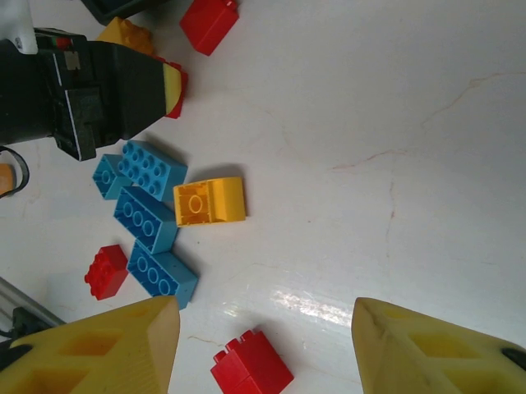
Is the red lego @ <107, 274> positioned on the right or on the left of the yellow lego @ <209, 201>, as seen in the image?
left
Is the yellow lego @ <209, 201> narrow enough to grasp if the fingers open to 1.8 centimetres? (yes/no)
no
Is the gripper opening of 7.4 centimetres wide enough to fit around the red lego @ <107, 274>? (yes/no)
yes
